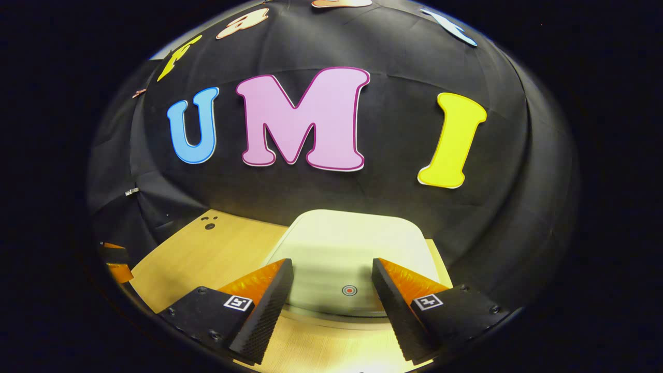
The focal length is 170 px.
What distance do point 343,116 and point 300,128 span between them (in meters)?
0.10

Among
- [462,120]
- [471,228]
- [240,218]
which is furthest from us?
[240,218]

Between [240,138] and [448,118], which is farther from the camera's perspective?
[240,138]

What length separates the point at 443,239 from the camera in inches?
20.78

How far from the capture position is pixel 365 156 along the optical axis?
0.39 m

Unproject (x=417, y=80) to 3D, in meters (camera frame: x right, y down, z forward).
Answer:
(0.194, -0.289, 0.253)

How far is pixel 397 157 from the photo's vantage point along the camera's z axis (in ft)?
1.23

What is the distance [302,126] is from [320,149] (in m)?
0.08

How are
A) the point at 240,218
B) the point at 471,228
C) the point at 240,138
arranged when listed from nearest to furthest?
the point at 240,138 < the point at 471,228 < the point at 240,218

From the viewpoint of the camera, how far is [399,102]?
296 mm

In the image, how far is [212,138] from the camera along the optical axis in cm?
40.1

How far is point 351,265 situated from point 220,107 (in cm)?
54.4

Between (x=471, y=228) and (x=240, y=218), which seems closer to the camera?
(x=471, y=228)

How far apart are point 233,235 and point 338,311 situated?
62.1cm

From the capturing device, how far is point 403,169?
1.281 ft

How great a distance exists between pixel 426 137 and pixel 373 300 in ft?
1.25

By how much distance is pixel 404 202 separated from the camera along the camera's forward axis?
0.45 metres

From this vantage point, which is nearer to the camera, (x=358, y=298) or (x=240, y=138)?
(x=358, y=298)

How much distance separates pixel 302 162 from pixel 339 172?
10.0 cm

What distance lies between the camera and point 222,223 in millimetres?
651

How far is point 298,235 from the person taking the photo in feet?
0.72

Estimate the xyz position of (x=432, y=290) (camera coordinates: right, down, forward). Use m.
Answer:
(0.066, 0.073, 0.077)

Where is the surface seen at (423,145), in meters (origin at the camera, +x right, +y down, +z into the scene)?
(0.219, -0.130, 0.341)
